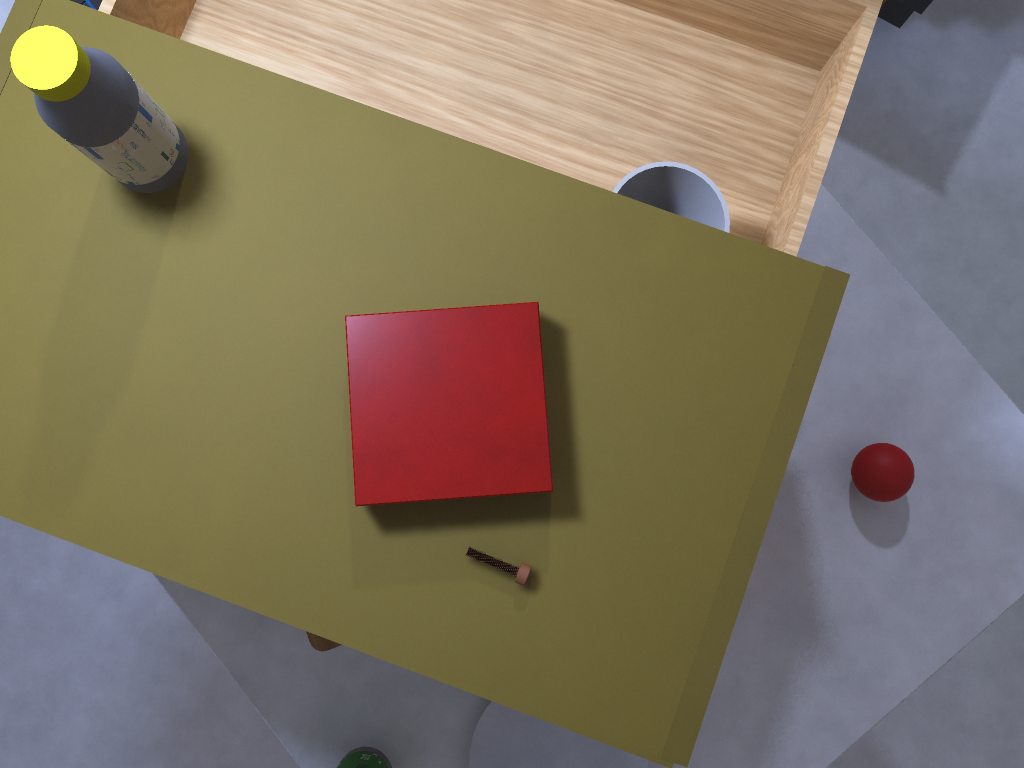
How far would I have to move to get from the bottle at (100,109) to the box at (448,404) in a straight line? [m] 0.220 meters.
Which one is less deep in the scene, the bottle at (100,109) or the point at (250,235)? The bottle at (100,109).
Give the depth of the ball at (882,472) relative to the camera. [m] 0.880 meters.
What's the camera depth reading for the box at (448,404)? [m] 0.497 meters.
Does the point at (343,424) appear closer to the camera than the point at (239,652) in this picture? Yes.
